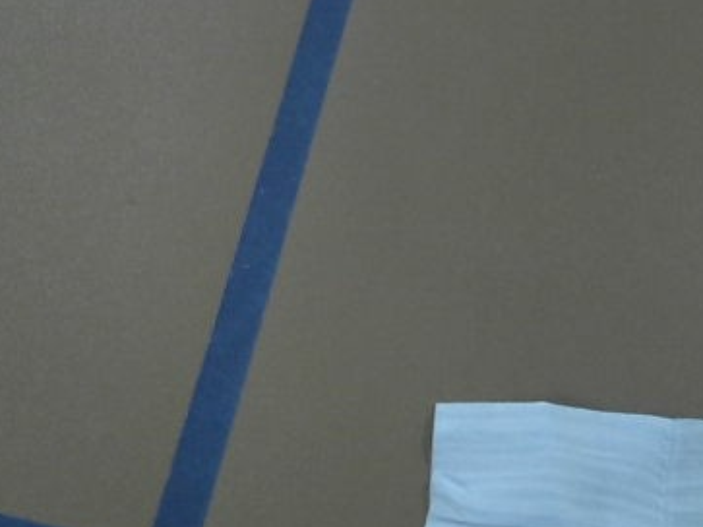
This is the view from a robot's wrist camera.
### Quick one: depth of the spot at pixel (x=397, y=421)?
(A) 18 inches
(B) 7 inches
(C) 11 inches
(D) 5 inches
(B)

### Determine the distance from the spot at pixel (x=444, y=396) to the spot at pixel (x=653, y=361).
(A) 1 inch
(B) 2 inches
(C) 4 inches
(B)

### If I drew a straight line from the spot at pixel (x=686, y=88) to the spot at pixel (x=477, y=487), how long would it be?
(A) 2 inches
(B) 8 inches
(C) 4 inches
(C)

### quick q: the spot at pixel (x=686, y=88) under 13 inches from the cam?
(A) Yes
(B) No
(A)

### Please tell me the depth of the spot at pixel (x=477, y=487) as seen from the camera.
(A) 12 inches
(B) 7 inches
(B)

